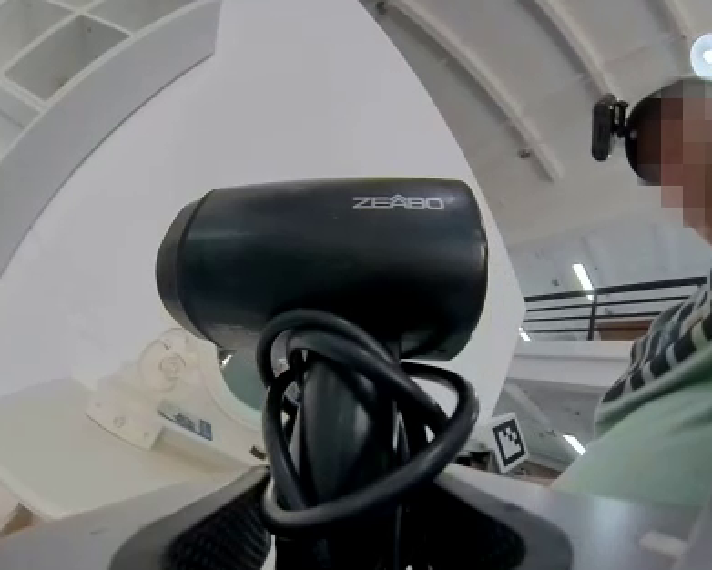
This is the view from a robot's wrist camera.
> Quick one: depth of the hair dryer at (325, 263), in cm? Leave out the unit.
10.5
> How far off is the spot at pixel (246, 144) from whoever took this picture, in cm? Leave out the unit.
84.0
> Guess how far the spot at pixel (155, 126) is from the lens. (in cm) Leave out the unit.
71.4
